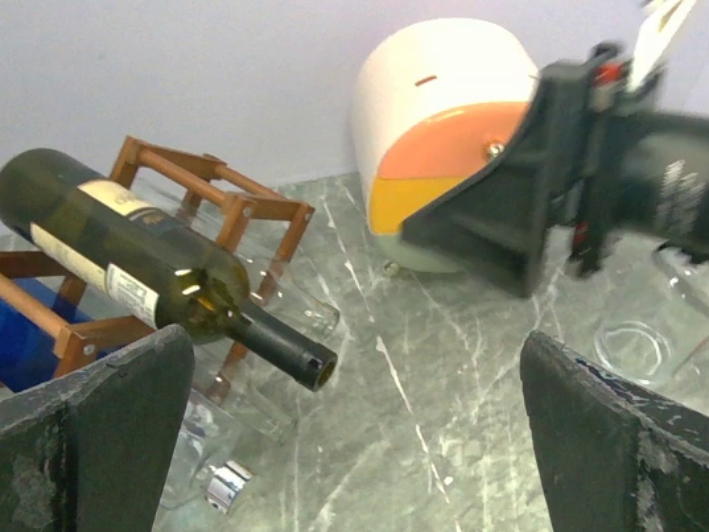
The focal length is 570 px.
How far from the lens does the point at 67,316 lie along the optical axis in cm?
50.0

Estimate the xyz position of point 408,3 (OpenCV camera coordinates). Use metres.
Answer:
(0.064, -0.308, 0.663)

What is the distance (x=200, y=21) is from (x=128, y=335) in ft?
1.233

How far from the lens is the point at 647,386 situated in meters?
0.623

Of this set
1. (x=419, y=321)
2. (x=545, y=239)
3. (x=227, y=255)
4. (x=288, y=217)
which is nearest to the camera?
(x=545, y=239)

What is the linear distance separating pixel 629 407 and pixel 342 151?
0.735m

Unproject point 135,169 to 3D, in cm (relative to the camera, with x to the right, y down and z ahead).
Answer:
(-18.9, -8.3, 50.0)

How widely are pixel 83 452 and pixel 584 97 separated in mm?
196

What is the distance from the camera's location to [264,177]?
793 millimetres

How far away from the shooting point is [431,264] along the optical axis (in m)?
0.668

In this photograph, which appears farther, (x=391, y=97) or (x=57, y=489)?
(x=391, y=97)

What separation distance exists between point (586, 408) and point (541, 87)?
0.473 ft

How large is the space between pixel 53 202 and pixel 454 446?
0.421m

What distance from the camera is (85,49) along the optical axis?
1.974 feet

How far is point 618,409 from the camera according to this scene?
0.089 m

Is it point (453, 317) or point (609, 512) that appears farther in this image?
point (453, 317)

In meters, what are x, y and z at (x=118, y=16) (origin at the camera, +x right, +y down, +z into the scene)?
(-0.239, -0.254, 0.586)

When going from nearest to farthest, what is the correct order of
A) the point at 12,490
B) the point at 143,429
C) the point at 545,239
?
the point at 12,490
the point at 143,429
the point at 545,239

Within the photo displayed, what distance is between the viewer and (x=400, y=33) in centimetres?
62.4

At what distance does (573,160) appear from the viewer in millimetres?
222

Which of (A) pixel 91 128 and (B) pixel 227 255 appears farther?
(A) pixel 91 128

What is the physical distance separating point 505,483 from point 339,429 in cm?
17.1

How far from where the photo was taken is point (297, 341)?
376mm
